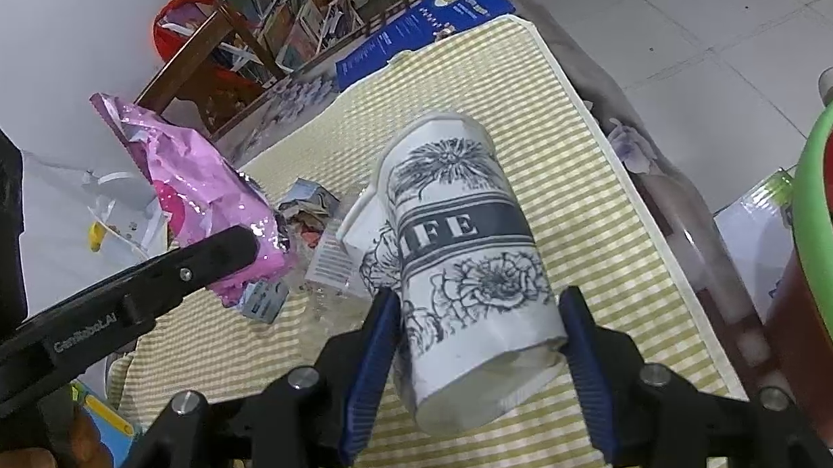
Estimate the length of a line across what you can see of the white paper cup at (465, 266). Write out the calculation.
Physical size ≈ 4.1 cm
Opposite edges: (395, 290), (535, 244)
Size in pixels = √((535 - 395)² + (290 - 244)²) = 147 px
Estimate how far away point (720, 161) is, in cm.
105.2
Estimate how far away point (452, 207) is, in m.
0.116
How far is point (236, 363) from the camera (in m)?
0.343
